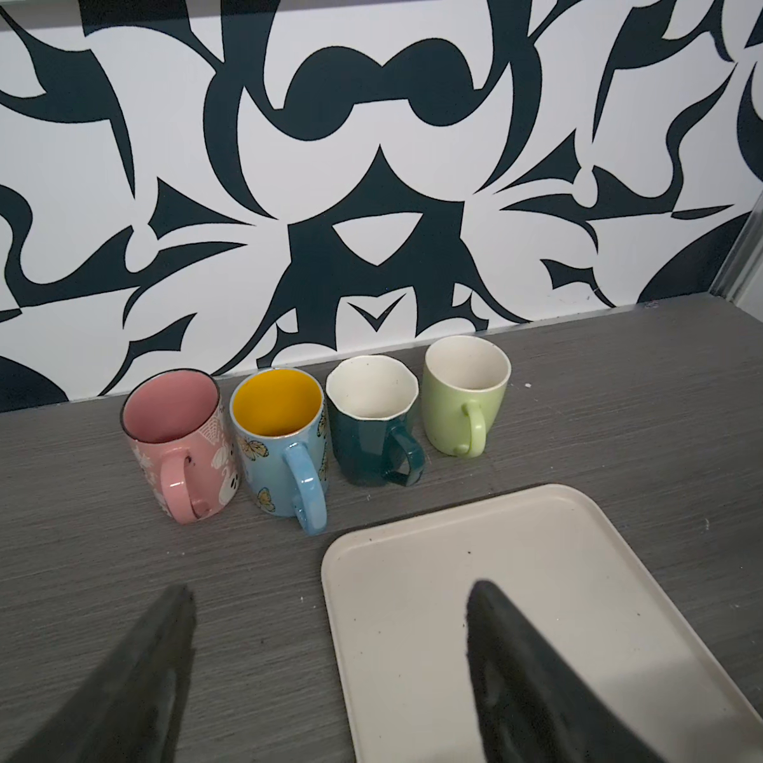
Which direction, left or right, do you sweep the mug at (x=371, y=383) to get it closer to the gripper, as the camera sees it? Answer: Left
Which way must the camera pan, left or right, for the beige tray at (x=536, y=538) to leave the frame without ever passing the middle? Answer: Left
Working up from the photo's lower edge, would the mug be met later than the handle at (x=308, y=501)? Answer: Yes
